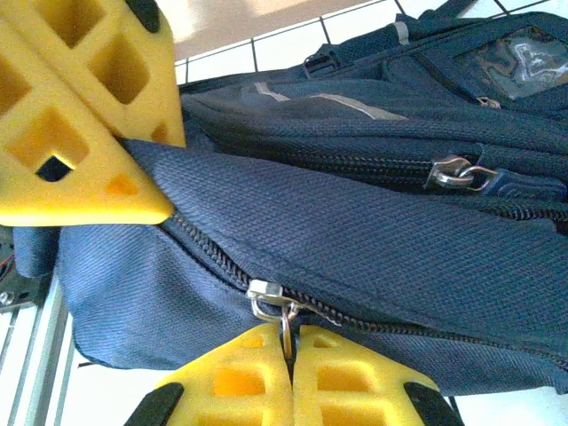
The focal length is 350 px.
Operator: Depth estimate for the surface at (262, 56), please. [centimetres] Say it as you would aloud.
Robot: Forty-seven centimetres.
Operator: Find the distance between the surface at (262, 56) and the surface at (55, 350). [centimetres] Say it as you would aloud.
Robot: Forty-one centimetres.
Operator: Need the camera-distance difference: the surface at (55, 350) minus the surface at (358, 318). [centimetres] Say it as you would aloud.
Robot: Twenty-five centimetres.
Operator: Depth comparison between the surface at (143, 97) and the surface at (190, 37): which is farther?
Robot: The surface at (190, 37).
Operator: how far the surface at (42, 315) from the surface at (143, 97)
[centimetres] Say it as you would aloud.
Robot: Thirty-seven centimetres.
Operator: Estimate, in the real 3D scene, the distance from the surface at (220, 176) to the surface at (190, 37). [centimetres] Say it as you would aloud.
Robot: Fifty-seven centimetres.
Operator: How far back from the lens is the surface at (220, 176) in centimetres? Say it as you would aloud.
Robot: Seven centimetres.
Operator: How far into the scene is the surface at (42, 315), counting from the camera in centimetres? Say it as you would aloud.
Robot: Thirty-five centimetres.
